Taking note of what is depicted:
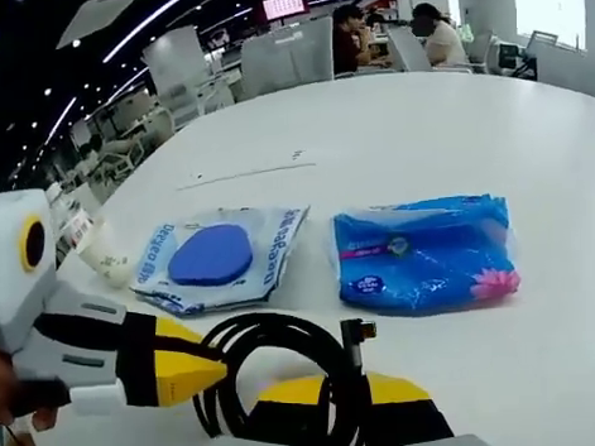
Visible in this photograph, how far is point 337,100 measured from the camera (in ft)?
2.059

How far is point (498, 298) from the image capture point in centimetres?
15.4

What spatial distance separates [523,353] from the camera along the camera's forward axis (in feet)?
0.386

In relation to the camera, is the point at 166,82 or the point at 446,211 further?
the point at 166,82

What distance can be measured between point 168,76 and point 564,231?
19.023 ft

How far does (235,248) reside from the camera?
27.8cm

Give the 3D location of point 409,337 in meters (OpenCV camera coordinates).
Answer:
(0.077, 0.080, 0.162)

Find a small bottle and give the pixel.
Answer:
(78, 225)

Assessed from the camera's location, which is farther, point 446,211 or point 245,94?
point 245,94

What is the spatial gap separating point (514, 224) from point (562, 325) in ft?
0.370

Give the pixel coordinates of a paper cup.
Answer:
(104,252)

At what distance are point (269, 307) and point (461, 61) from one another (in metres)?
2.307

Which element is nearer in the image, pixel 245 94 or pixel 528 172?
pixel 528 172

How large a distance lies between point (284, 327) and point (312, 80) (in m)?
1.000

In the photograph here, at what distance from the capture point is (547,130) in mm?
308

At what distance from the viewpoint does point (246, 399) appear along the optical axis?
0.162 metres

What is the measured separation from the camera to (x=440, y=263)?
0.167 meters

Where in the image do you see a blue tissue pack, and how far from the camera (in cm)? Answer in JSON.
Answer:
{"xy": [425, 252], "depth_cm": 17.5}

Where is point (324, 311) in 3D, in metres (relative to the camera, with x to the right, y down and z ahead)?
(0.020, 0.069, 0.200)

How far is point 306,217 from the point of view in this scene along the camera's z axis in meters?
0.288
